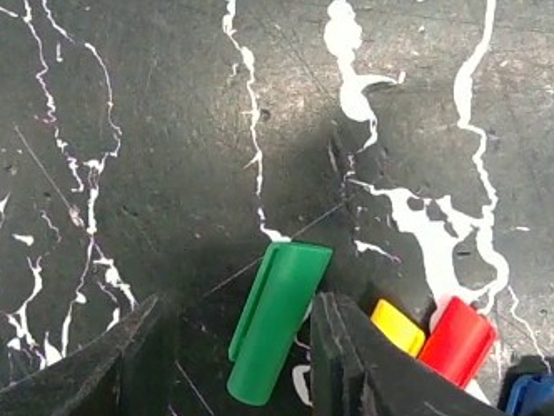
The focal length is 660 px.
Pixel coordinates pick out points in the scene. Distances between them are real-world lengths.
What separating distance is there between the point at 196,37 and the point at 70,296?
7.2 cm

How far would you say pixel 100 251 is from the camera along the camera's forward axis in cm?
16.6

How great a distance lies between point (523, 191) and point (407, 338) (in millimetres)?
44

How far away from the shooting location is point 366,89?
156 millimetres

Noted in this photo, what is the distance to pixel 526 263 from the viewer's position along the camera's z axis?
156 millimetres

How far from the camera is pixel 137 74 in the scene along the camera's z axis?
161 millimetres

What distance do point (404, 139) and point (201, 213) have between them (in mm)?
52

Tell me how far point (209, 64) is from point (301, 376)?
3.15 inches

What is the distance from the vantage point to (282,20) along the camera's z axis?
15.6 cm

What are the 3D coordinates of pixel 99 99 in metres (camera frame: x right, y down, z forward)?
(-0.044, -0.027, 0.162)

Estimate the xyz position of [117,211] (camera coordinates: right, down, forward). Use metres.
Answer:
(-0.040, 0.001, 0.165)

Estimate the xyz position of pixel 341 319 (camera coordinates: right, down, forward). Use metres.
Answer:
(0.012, 0.021, 0.120)

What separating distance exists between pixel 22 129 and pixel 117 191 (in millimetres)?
29

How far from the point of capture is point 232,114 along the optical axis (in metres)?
0.160

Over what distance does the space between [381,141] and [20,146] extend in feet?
0.294

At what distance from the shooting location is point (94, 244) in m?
0.166

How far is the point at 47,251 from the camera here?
16.7 centimetres

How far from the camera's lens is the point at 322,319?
5.02 inches
